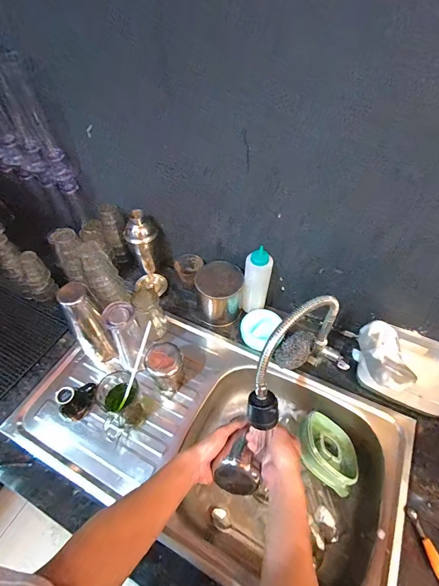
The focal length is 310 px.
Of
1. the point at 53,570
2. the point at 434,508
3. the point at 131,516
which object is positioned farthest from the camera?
the point at 434,508

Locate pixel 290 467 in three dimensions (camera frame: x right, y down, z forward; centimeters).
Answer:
(10.8, 26.5, 47.3)

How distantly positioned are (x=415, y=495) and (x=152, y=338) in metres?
0.592

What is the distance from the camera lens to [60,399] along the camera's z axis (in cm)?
60.4

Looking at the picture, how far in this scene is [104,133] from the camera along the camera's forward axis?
2.334ft

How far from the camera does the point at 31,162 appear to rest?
787 mm

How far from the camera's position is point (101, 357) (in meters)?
0.718

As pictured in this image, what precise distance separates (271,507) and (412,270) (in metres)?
0.462

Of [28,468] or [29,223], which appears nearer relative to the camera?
[28,468]

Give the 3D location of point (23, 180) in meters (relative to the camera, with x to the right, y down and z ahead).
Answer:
(-0.555, -0.320, 0.882)

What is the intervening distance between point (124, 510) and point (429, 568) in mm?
489

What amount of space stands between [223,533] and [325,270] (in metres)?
0.571

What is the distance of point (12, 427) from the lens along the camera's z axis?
618 mm

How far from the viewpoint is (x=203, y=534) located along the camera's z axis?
1.985 ft

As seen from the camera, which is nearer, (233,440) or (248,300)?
(233,440)

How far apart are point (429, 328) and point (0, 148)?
1132mm

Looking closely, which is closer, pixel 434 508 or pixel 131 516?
pixel 131 516

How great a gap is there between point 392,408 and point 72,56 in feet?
3.131

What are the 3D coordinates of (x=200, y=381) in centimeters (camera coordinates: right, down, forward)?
(-4.2, 19.7, 69.6)

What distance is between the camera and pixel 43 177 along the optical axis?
2.671 ft

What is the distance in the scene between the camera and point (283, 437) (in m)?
0.512

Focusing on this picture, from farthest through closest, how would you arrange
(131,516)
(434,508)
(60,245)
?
(60,245)
(434,508)
(131,516)

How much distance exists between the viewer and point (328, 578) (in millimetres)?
559
